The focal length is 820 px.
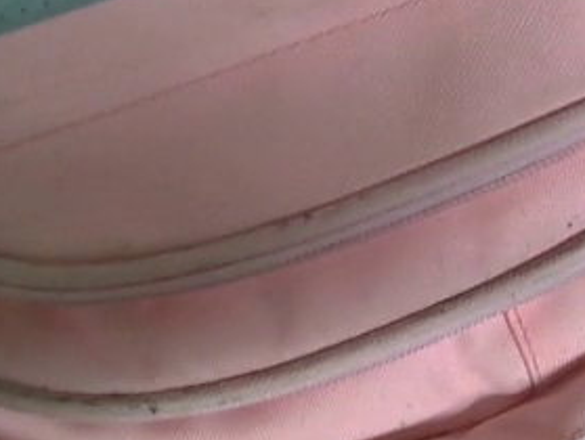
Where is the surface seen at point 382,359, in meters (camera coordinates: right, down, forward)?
(0.019, 0.028, 0.169)

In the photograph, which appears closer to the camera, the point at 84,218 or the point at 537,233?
the point at 84,218

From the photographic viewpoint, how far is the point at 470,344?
186 mm

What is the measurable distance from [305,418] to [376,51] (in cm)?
7.7

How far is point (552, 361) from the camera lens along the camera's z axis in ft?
0.62

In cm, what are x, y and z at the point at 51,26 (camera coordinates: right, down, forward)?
(-4.2, -3.4, 14.4)

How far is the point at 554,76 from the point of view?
0.15 metres

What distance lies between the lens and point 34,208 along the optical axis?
14.1 centimetres

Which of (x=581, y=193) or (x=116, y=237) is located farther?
(x=581, y=193)

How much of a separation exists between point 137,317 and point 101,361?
11mm

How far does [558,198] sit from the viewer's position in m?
0.17

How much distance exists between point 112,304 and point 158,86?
1.63 inches

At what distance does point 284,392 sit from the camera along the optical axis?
167 millimetres

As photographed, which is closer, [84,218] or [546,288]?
[84,218]

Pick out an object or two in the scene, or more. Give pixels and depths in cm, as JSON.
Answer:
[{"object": "backpack", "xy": [317, 76], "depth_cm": 15.3}]

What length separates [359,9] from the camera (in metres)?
0.15

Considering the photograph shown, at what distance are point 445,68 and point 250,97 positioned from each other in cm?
3.8

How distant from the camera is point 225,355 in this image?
160mm
